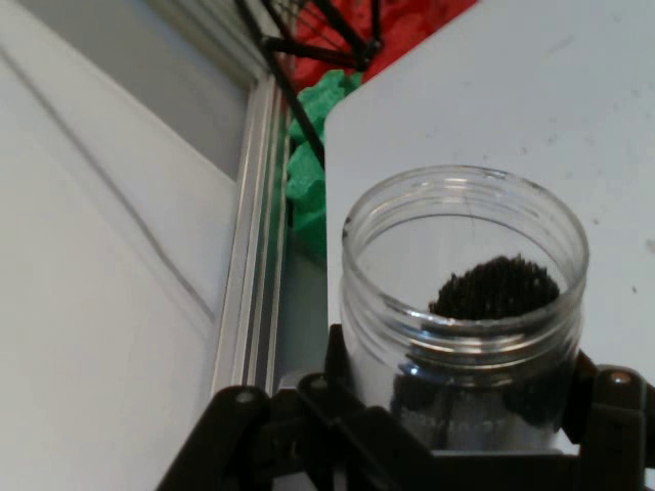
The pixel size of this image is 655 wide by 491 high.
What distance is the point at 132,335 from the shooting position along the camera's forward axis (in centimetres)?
67.4

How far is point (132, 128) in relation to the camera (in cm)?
82.2

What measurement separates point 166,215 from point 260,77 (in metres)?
0.405

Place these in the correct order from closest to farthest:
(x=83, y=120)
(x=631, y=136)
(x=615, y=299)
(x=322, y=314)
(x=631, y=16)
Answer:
(x=615, y=299)
(x=631, y=136)
(x=631, y=16)
(x=83, y=120)
(x=322, y=314)

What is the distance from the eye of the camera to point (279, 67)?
31.48 inches

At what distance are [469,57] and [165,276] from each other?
434 mm

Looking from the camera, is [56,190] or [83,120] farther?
[83,120]

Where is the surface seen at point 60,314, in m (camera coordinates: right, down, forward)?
(-0.262, 0.068, 0.612)

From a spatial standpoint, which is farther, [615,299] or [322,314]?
[322,314]

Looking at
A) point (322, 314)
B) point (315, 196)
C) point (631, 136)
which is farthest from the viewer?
point (322, 314)

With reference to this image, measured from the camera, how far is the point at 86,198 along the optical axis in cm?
70.6

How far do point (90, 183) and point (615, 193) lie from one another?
551mm

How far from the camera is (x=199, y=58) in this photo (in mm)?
1039

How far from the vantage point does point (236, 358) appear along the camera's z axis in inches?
26.84

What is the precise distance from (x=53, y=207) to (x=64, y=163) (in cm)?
6.4

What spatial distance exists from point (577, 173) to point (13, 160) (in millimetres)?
547

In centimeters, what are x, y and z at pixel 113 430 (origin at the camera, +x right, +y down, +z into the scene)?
(-20.7, 17.8, 60.2)

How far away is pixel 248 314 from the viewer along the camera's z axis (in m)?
0.713

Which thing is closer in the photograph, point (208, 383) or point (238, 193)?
point (208, 383)

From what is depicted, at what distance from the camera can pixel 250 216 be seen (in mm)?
843

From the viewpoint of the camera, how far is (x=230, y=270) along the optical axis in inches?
31.29

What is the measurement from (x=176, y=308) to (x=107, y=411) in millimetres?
166

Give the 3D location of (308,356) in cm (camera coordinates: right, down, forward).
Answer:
(-2.9, 16.6, 92.2)
